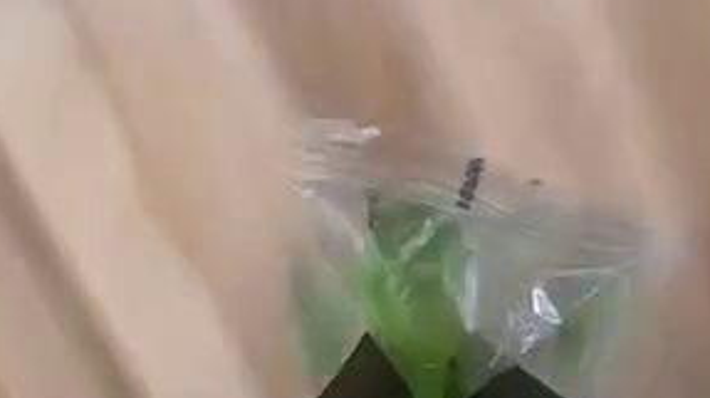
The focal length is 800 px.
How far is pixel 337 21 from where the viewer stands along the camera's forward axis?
245mm

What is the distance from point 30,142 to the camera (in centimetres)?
25.2

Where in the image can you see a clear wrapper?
[446,278]

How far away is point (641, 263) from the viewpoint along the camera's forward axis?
0.256m

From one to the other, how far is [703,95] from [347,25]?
11.1cm

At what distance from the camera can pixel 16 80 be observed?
0.817ft

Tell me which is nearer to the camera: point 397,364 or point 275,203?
point 397,364

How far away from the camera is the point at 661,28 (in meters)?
0.244

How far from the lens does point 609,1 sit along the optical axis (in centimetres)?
24.3

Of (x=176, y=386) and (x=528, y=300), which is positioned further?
(x=176, y=386)

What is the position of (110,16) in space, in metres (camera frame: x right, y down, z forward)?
(-0.074, -0.055, 0.245)

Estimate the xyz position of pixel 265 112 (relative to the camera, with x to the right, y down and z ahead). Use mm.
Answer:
(-27, -27, 250)

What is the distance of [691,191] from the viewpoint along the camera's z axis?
0.252 m

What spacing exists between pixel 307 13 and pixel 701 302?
6.13 inches

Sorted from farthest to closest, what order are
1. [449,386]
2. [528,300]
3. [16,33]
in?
[16,33]
[528,300]
[449,386]

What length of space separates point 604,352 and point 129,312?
0.512 ft

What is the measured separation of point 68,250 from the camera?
258 millimetres

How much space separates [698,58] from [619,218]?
0.178ft
